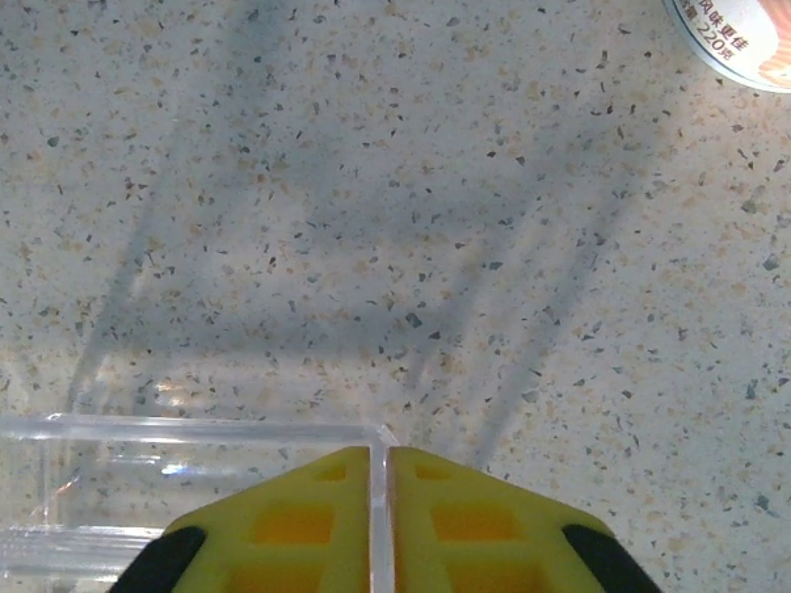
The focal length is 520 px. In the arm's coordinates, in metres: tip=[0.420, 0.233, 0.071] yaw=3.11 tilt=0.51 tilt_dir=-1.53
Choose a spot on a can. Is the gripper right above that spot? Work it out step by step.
Can: pixel (731, 8)
Where the gripper would land: (388, 411)
Offset right in the image ~ 0.088 m
Offset up in the image ~ 0.105 m
Image right, in the arm's axes = (cos(yaw), sin(yaw)) = (cos(3.11), sin(3.11)) = (-1.000, 0.032)
Image up, in the arm's axes = (-sin(yaw), cos(yaw)) = (-0.032, -1.000)
Move = offset right * image right + offset up * image up = 0.088 * (-1.000, 0.032) + 0.105 * (-0.032, -1.000) = (-0.091, -0.102) m
New position = tip + move = (0.420, 0.233) + (-0.091, -0.102) = (0.329, 0.131) m
Length of the move = sqrt((-0.091)**2 + (-0.102)**2) = 0.137 m
Lined up (within 0.02 m)? 0.137 >= 0.02, so no
